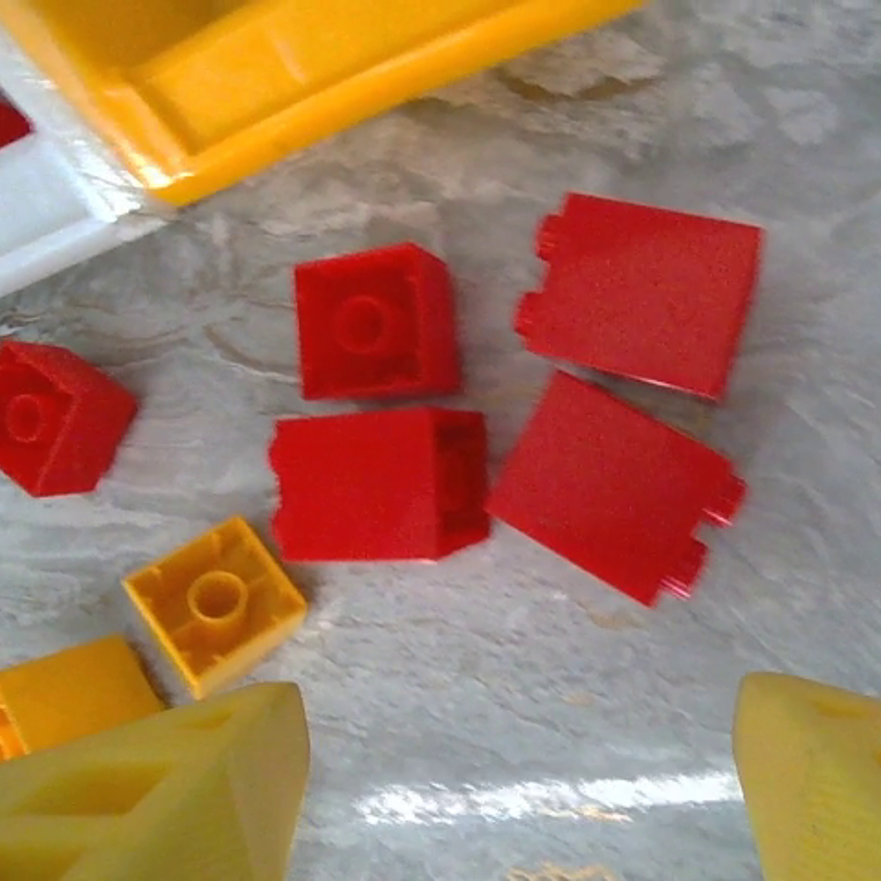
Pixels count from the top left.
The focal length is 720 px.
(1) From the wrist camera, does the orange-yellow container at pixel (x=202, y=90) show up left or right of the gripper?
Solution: left
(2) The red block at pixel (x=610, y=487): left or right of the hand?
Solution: right
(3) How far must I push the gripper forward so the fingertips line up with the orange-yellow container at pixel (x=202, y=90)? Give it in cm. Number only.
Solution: 9.7
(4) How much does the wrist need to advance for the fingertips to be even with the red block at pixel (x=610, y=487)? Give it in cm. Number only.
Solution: 4.9
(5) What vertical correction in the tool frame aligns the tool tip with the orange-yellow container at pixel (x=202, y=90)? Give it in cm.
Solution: up 7.5
